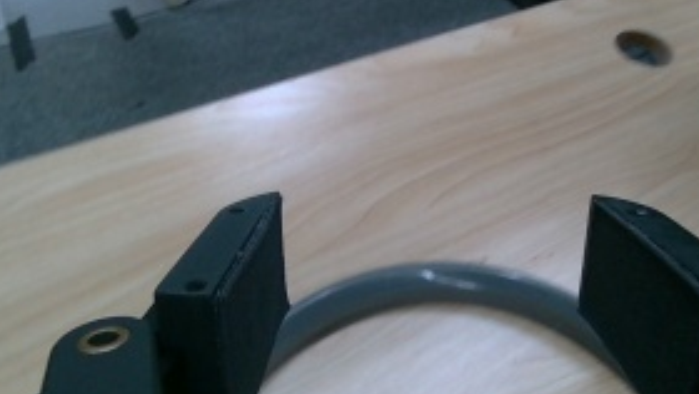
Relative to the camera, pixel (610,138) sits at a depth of 37.2 centimeters.
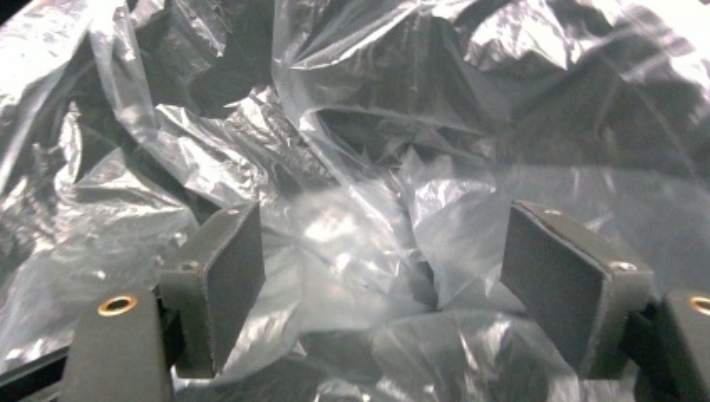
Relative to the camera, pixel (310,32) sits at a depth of 15.8 centimeters.
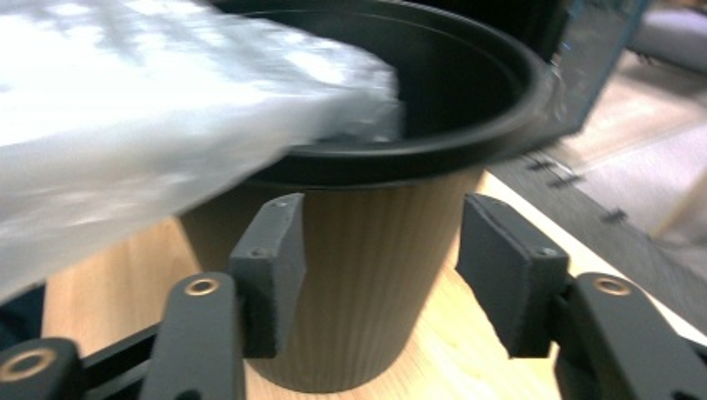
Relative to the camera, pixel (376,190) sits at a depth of 15.1 centimeters.
